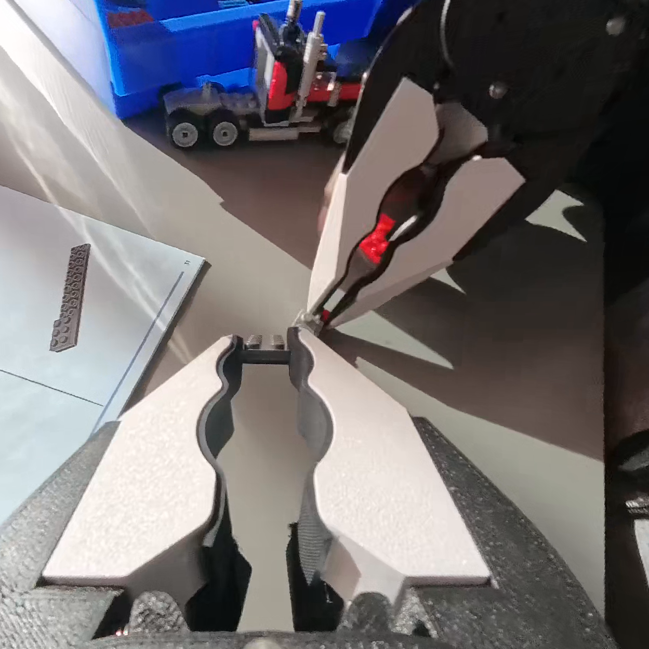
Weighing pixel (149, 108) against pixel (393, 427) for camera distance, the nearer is pixel (393, 427).
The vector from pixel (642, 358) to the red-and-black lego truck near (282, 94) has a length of 25 centimetres.
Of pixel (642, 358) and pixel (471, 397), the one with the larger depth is pixel (642, 358).
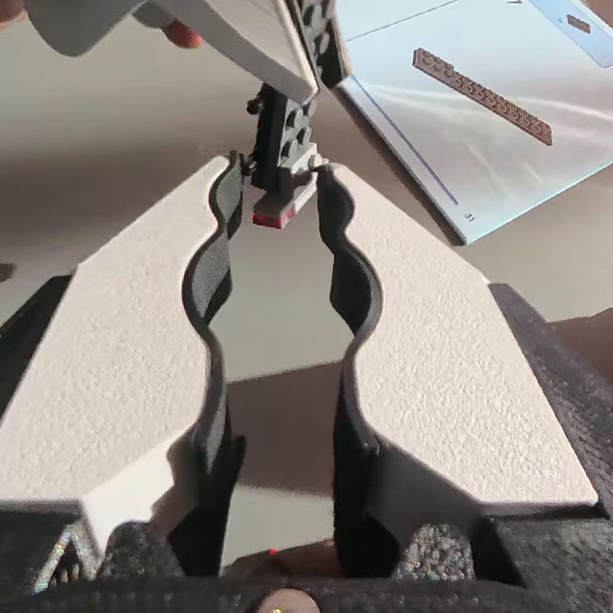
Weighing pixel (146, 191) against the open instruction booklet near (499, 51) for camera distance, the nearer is pixel (146, 191).
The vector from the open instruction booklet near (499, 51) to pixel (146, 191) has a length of 16 centimetres.
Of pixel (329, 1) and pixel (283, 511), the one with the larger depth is pixel (283, 511).
